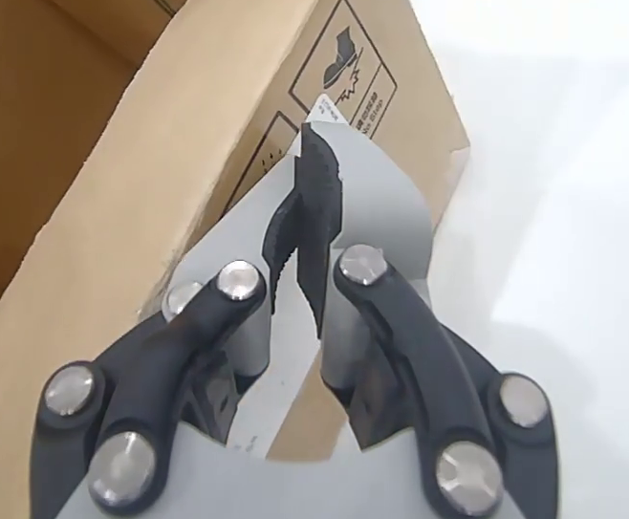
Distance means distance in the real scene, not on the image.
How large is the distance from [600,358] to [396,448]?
0.17 meters

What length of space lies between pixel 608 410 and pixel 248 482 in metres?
0.18

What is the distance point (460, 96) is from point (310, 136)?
0.563ft

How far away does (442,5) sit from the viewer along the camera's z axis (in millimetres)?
266

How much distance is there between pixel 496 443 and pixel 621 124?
7.95 inches

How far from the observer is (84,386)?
0.07 m

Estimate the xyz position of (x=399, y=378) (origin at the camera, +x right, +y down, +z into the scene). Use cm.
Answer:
(1.3, 1.9, 7.9)

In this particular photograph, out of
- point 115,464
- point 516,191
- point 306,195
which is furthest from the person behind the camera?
point 516,191

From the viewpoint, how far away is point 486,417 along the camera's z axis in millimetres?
73

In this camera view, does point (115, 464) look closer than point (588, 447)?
Yes

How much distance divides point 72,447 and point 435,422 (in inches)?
1.93

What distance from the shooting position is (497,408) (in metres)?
0.07

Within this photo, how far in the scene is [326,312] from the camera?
3.65 inches

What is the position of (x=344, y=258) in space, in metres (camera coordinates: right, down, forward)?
(0.005, 0.000, 0.089)

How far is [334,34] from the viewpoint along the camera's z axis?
0.13 metres

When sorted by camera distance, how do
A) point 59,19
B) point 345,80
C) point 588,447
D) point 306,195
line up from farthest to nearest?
1. point 59,19
2. point 588,447
3. point 345,80
4. point 306,195

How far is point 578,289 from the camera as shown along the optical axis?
8.04 inches

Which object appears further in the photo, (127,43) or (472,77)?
(127,43)

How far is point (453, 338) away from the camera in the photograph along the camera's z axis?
8.2cm

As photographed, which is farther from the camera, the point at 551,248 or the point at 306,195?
the point at 551,248

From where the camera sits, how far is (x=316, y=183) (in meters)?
0.10

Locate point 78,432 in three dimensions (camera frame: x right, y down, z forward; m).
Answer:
(-0.033, 0.023, 0.067)

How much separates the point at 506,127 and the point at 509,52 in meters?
0.05
